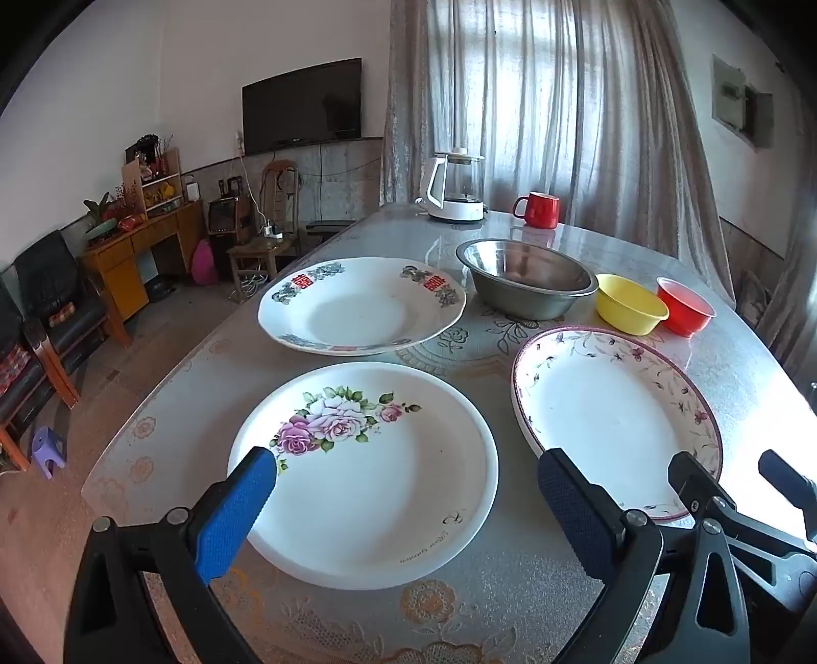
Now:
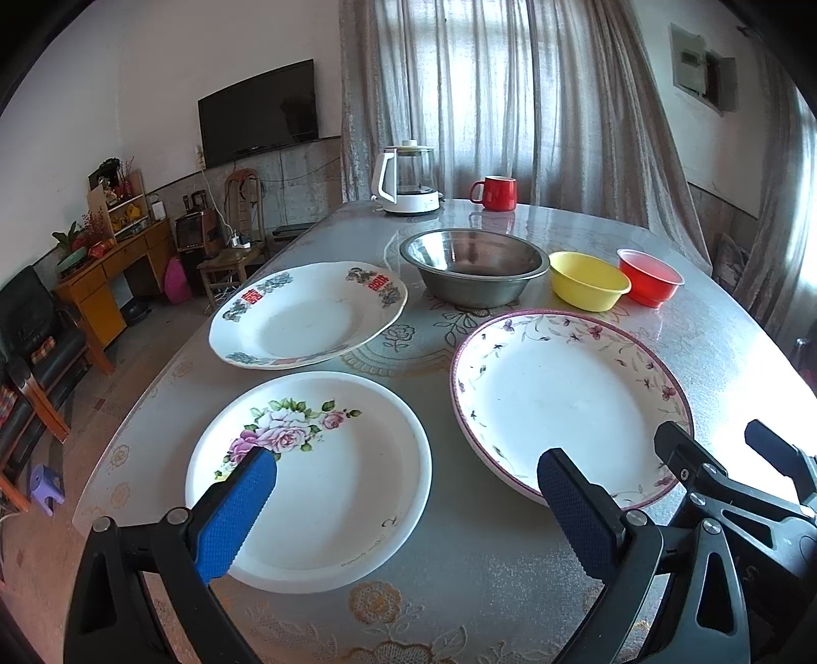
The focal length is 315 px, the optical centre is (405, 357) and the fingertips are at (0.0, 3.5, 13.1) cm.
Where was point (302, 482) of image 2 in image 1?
[356, 474]
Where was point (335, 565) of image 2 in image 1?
[392, 561]
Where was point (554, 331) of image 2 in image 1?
[600, 349]
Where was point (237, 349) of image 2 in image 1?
[288, 331]
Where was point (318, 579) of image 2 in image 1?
[371, 575]
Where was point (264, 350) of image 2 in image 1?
[315, 335]
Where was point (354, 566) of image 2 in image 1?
[413, 563]
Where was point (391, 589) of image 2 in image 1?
[446, 588]
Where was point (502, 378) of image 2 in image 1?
[553, 388]
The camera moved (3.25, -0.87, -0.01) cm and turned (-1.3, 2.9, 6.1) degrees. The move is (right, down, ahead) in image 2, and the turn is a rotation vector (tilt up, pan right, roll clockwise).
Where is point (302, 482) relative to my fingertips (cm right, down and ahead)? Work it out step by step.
Match in image 1: (356, 474)
Lens distortion: too large to triangulate
Depth ≈ 17.1 cm
Right of the camera ≈ -6.1 cm
Down from the camera ≈ 7.5 cm
From the fingertips = (right, down, depth) - fingertips = (-6.1, 7.5, 17.1) - (0.0, 3.5, 13.1) = (-6.1, 4.0, 4.0) cm
Between the fingers? no
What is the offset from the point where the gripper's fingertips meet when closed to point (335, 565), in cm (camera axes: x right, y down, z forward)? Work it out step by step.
Match in image 1: (392, 561)
Lens distortion: too large to triangulate
Depth ≈ 13.1 cm
Right of the camera ≈ -3.5 cm
Down from the camera ≈ 10.5 cm
From the fingertips = (right, down, depth) - fingertips = (-3.5, 10.5, 13.1) - (0.0, 3.5, 13.1) = (-3.5, 7.0, 0.0) cm
Between the fingers? no
